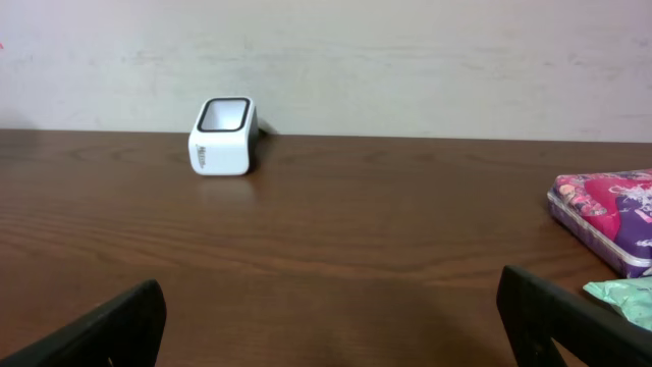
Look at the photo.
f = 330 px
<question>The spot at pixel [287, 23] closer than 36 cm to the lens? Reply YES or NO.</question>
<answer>NO</answer>
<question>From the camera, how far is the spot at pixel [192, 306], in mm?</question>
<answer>Somewhere near 299 mm.</answer>
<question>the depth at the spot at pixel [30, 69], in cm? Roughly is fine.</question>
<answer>Depth: 63 cm.</answer>
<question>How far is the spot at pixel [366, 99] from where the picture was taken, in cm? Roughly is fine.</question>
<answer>About 58 cm.</answer>
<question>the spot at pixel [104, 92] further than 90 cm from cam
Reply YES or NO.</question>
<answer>NO</answer>
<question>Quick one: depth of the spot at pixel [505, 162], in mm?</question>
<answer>Roughly 513 mm.</answer>
